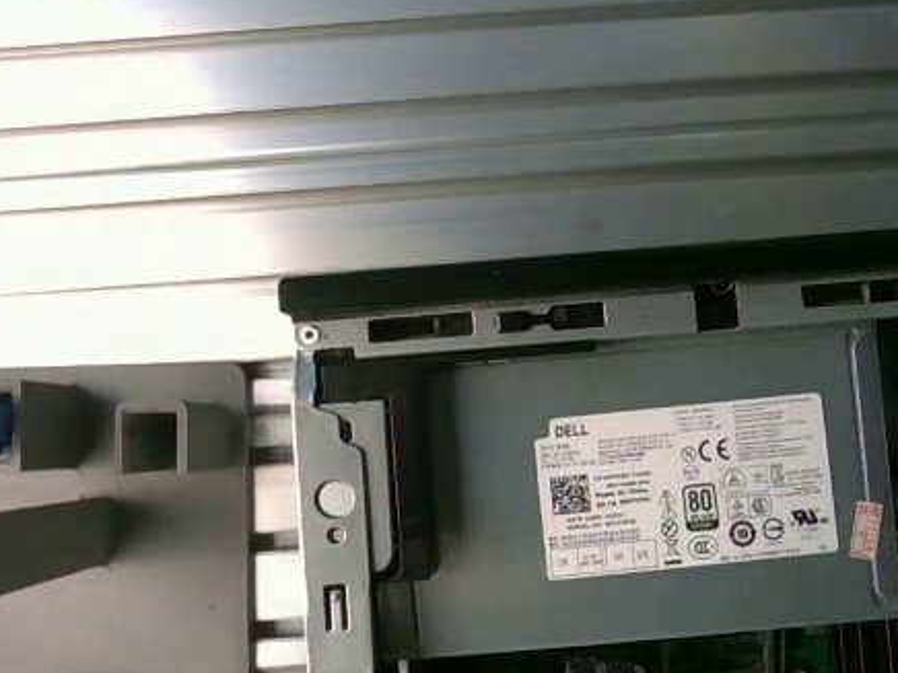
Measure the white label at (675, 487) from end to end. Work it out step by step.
True span ≈ 7.7 cm
Opposite edges: (540, 501), (829, 472)
Apparent span = √((829 - 540)² + (501 - 472)²) = 290 px
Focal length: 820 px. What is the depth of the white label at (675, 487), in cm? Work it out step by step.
Distance from the camera = focal length × true span / apparent span = 820 × 7.7 / 290 = 21.8 cm
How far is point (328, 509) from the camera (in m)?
0.204
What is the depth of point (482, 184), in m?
0.380
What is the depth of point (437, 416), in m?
0.217
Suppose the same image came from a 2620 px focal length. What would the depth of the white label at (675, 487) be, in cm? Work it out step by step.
Distance from the camera = focal length × true span / apparent span = 2620 × 7.7 / 290 = 69.6 cm
